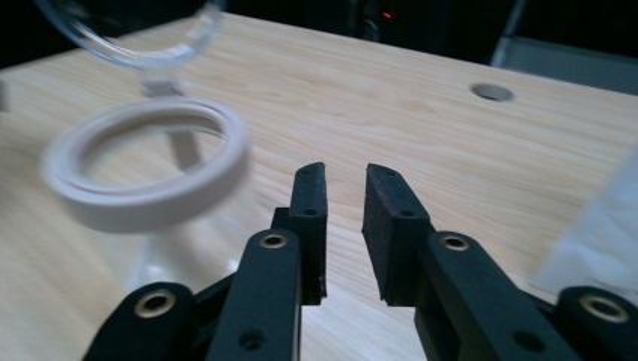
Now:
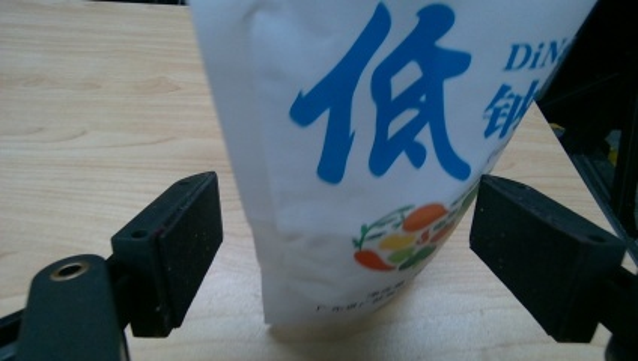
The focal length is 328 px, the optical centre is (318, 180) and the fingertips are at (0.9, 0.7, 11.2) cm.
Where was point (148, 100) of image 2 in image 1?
[412, 113]
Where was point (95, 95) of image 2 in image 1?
[374, 102]
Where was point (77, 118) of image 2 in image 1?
[363, 113]
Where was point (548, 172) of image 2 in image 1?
out of view
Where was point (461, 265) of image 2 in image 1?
out of view
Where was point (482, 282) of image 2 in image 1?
out of view
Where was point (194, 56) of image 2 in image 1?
[443, 92]
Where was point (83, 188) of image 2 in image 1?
[376, 157]
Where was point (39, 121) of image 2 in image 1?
[339, 109]
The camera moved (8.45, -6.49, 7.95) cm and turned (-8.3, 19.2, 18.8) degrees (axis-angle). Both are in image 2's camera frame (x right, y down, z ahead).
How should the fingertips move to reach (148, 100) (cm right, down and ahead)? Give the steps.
In image 1: (412, 113)
Lens distortion: small
Without the rotation = (412, 113) rotated by (8.3, -19.2, -18.8) degrees = (268, 55)
Shift in x = 268 - 148 = 120 px
Pixels from centre = 268 - 318 = -50 px
Depth = (focal length * move right - pixels from centre * move ahead) / shift = (328 * 8.45 - (-50) * 7.95) / 120 = (2771.6 - (-397.5)) / 120 = 3169.1 / 120 = 26.4 cm
Right of the camera = (x - centre x) * depth / focal length = (148 - 318) * 26.4 / 328 = -13.7 cm
Down from the camera = (y - centre y) * depth / focal length = (100 - 180) * 26.4 / 328 = -6.4 cm
Offset = (right, down, depth) - fingertips = (-13.7, -6.4, 26.4) - (0.9, 0.7, 11.2) = (-14.6, -7.1, 15.2) cm
If I closed now, would that point be between the fingertips? no
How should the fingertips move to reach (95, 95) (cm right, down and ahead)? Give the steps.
In image 1: (374, 102)
Lens distortion: small
Without the rotation = (374, 102) rotated by (8.3, -19.2, -18.8) degrees = (227, 52)
Shift in x = 227 - 95 = 132 px
Pixels from centre = 227 - 318 = -91 px
Depth = (focal length * move right - pixels from centre * move ahead) / shift = (328 * 8.45 - (-91) * 7.95) / 132 = (2771.6 - (-723.45)) / 132 = 3495.05 / 132 = 26.5 cm
Right of the camera: about -18.2 cm
Down from the camera: about -6.9 cm
Offset = (right, down, depth) - fingertips = (-18.2, -6.9, 26.5) - (0.9, 0.7, 11.2) = (-19.1, -7.6, 15.3) cm
If I closed now, would that point be between the fingertips? no
